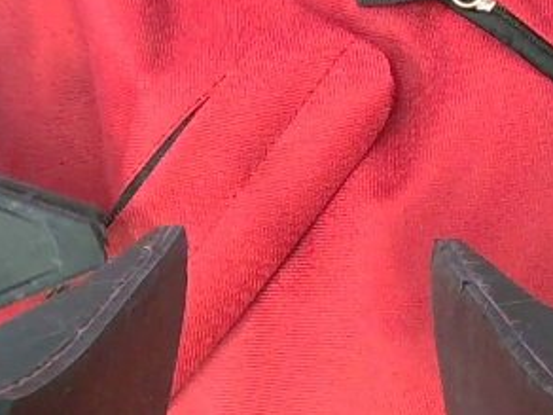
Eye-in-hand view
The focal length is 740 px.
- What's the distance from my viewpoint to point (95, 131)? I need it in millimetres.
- about 252 millimeters
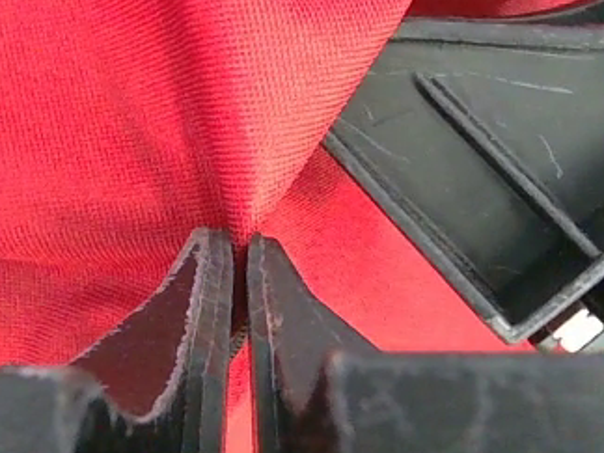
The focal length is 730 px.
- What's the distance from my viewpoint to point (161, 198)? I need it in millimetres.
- about 163 millimeters
